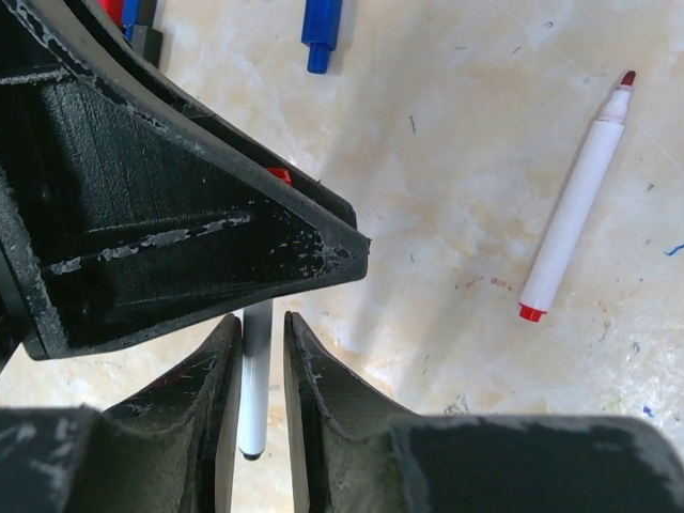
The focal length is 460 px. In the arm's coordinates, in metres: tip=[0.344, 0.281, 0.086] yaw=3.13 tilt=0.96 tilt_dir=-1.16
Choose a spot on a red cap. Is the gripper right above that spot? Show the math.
Red cap: pixel (531, 314)
Where the gripper would land: (344, 302)
Error right in the picture ≈ 0.075 m
Error up in the picture ≈ 0.001 m
Picture right, in the arm's axes = (cos(yaw), sin(yaw)) = (cos(3.13), sin(3.13)) = (-1.000, 0.012)
Picture up, in the arm's axes = (-sin(yaw), cos(yaw)) = (-0.012, -1.000)
Move = error right · picture right + error up · picture up = 0.075 · (-1.000, 0.012) + 0.001 · (-0.012, -1.000) = (-0.075, 0.000) m
Goal = tip + move = (0.344, 0.281) + (-0.075, 0.000) = (0.269, 0.281) m
Distance to move = √((-0.075)² + 0.000²) = 0.075 m
Lined up (within 0.02 m)? 0.075 ≥ 0.02, so no
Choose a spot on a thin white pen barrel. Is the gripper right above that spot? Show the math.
Thin white pen barrel: pixel (604, 134)
Where the gripper would land: (344, 302)
Error right in the picture ≈ 0.095 m
Error up in the picture ≈ 0.063 m
Picture right, in the arm's axes = (cos(yaw), sin(yaw)) = (cos(3.13), sin(3.13)) = (-1.000, 0.012)
Picture up, in the arm's axes = (-sin(yaw), cos(yaw)) = (-0.012, -1.000)
Move = error right · picture right + error up · picture up = 0.095 · (-1.000, 0.012) + 0.063 · (-0.012, -1.000) = (-0.096, -0.062) m
Goal = tip + move = (0.344, 0.281) + (-0.096, -0.062) = (0.248, 0.219) m
Distance to move = √((-0.096)² + (-0.062)²) = 0.114 m
Lined up (within 0.02 m)? 0.114 ≥ 0.02, so no
